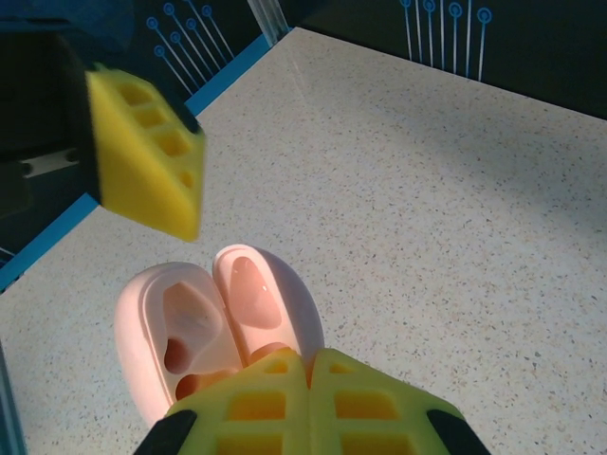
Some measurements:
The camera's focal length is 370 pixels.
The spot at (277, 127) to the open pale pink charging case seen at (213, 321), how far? Around 19.9 inches
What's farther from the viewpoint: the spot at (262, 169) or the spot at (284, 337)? The spot at (262, 169)
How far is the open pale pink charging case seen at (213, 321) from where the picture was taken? Around 3.5 inches
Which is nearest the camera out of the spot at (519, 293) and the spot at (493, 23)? The spot at (519, 293)
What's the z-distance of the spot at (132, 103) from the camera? Around 5.0 inches
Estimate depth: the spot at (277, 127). Around 22.1 inches
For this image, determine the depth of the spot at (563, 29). Around 14.1 inches
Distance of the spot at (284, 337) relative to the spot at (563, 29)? Around 17.1 inches
